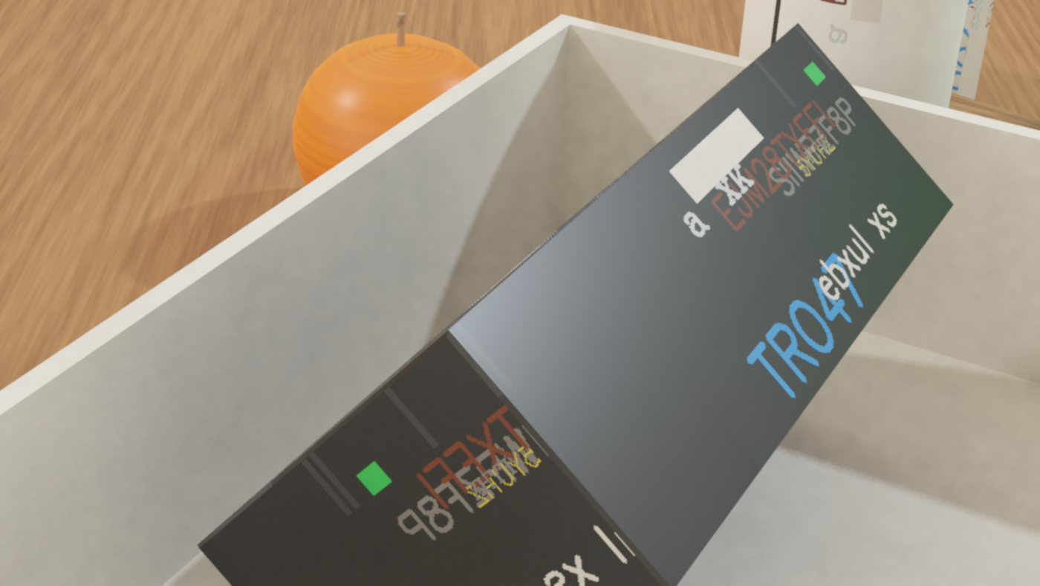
the box at <616, 361> depth: 32 centimetres
viewer distance to the spot at <730, 271>: 35 centimetres
lens-to-spot at <611, 335> distance: 32 centimetres
depth to the spot at <166, 196>: 57 centimetres
real distance the box at <616, 361> to the spot at <966, 530>: 15 centimetres
true distance the spot at <730, 271> to the spot at <166, 196>: 27 centimetres
